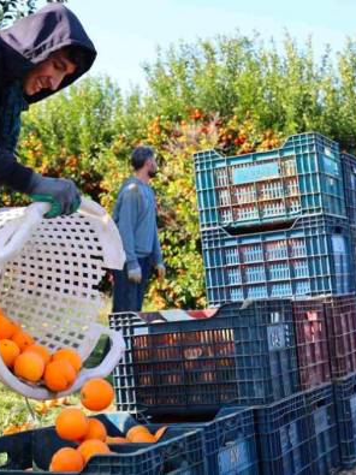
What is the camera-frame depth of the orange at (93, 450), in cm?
281.6
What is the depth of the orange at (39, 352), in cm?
294.3
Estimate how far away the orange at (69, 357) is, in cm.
300.2
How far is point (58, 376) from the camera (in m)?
2.834
